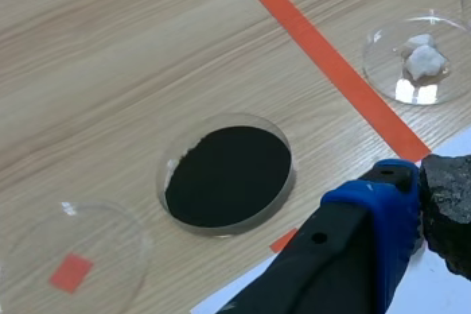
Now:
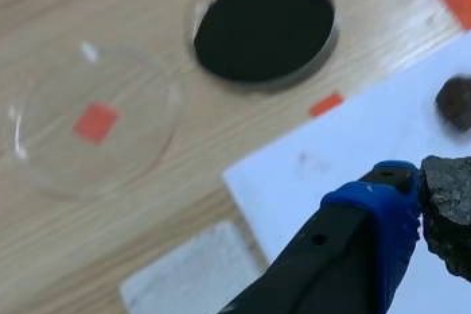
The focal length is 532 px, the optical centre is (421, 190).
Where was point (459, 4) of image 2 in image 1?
[401, 143]
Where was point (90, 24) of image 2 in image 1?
[71, 184]
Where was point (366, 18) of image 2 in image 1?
[320, 161]
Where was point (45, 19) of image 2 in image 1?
[28, 182]
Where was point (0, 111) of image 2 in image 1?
out of view
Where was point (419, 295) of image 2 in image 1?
out of view
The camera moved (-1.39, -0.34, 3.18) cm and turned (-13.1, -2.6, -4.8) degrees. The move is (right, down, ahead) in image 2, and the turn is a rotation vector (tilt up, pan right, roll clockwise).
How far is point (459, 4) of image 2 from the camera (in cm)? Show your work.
In image 1: (401, 143)
Lens distortion: small
With the camera's turn undone = (401, 143) rotated by (13.1, 2.6, 4.8) degrees = (434, 15)
Disparity in x = 434 - 459 = -25 px
Pixels from centre = 434 - 421 = 13 px
Depth = (focal length · move right - pixels from centre · move ahead) / disparity = (532 · (-1.39) - 13 · 3.18) / (-25) = (-739.48 - 41.34) / (-25) = -780.82 / (-25) = 31.2 cm
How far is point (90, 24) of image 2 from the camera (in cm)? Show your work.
In image 1: (71, 184)
Lens distortion: too large to triangulate
Estimated depth ≈ 31.1 cm
